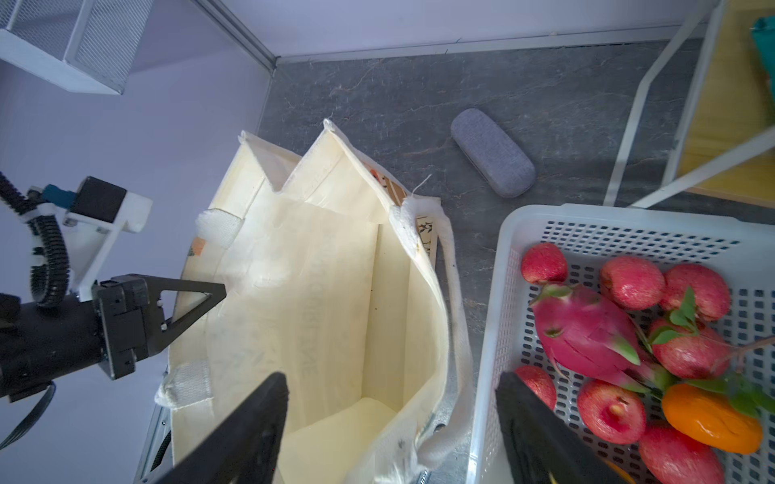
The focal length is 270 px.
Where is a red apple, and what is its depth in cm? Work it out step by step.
Pixel: (612, 410)
Edges: (602, 438), (620, 387)
Apparent span = sqrt((620 - 602)^2 + (438 - 387)^2) = 54 px
Physical span: about 5.6 cm
Depth = focal length * physical span / apparent span = 270 * 5.6 / 54 = 28.0 cm
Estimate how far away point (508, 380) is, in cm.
8.8
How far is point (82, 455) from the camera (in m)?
0.543
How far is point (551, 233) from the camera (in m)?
0.342
